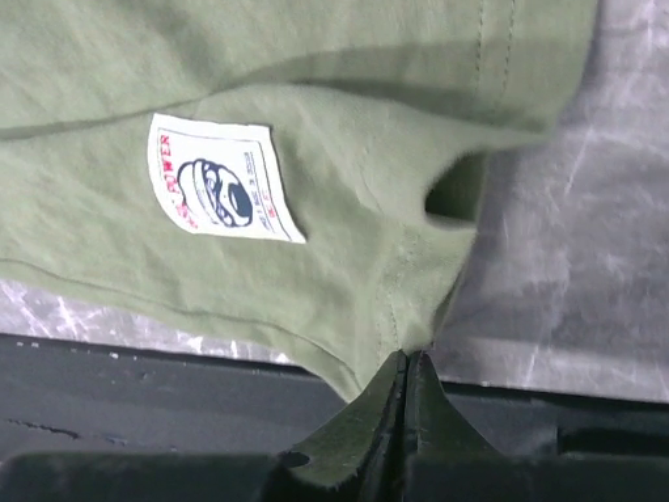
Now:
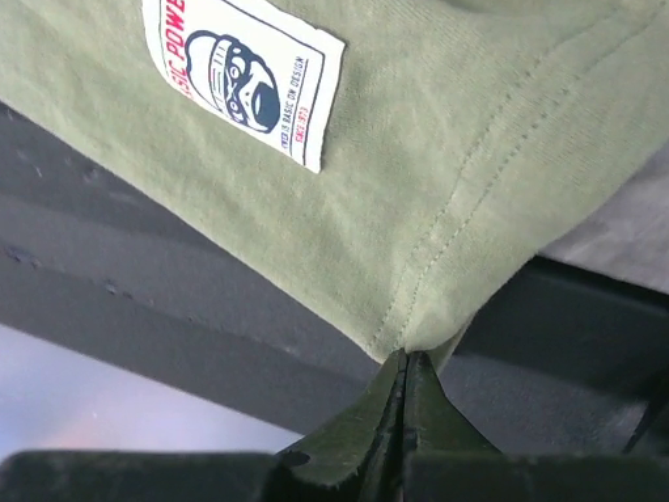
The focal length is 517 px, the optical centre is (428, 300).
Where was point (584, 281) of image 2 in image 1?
[465, 390]
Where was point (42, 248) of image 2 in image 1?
[126, 430]
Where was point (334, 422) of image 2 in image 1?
on the gripper
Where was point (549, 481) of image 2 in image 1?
on the gripper
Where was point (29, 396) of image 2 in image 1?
out of view
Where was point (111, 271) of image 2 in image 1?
[172, 438]
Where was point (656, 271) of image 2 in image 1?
[506, 375]
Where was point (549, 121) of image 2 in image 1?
[383, 302]
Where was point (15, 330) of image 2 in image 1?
hidden
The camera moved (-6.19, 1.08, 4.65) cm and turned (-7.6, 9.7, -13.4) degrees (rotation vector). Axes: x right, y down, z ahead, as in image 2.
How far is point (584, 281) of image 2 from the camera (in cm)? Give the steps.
In image 1: (465, 390)
Lens distortion: small
Corrected for the turn = (465, 390) rotated by (7.6, -9.7, 13.4) degrees = (364, 317)
Shift in x = 364 - 584 = -220 px
Pixels from centre = 364 - 428 = -64 px
Depth = (focal length * move right - pixels from centre * move ahead) / shift = (517 * (-6.19) - (-64) * 4.65) / (-220) = (-3200.23 - (-297.6)) / (-220) = -2902.63 / (-220) = 13.2 cm
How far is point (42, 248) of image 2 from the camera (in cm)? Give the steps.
In image 1: (126, 430)
Lens distortion: small
Corrected for the turn = (126, 430) rotated by (7.6, -9.7, 13.4) degrees = (-16, 280)
Shift in x = -16 - 42 = -58 px
Pixels from centre = -16 - 428 = -444 px
Depth = (focal length * move right - pixels from centre * move ahead) / shift = (517 * (-6.19) - (-444) * 4.65) / (-58) = (-3200.23 - (-2064.6)) / (-58) = -1135.63 / (-58) = 19.6 cm
